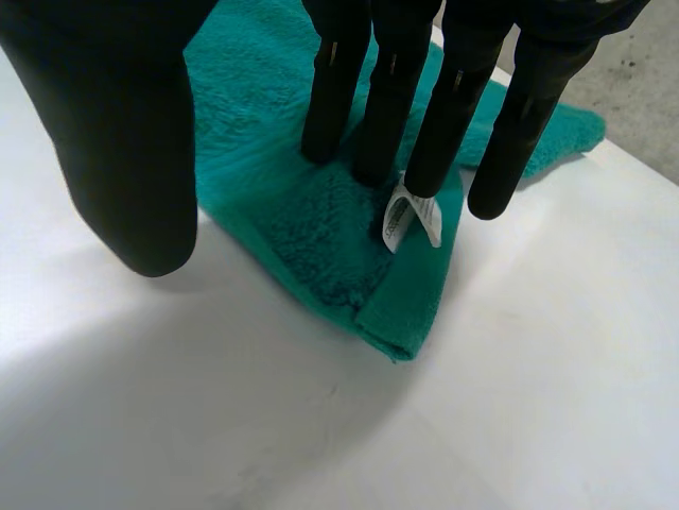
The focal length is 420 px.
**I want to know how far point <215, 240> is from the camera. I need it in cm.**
Depth: 13.1 cm.

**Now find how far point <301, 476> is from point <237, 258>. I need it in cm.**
Just about 6.5 cm.

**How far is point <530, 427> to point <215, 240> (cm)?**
The distance is about 11.2 cm.

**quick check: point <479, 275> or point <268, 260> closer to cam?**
Closer: point <268, 260>

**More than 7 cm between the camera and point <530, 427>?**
Yes

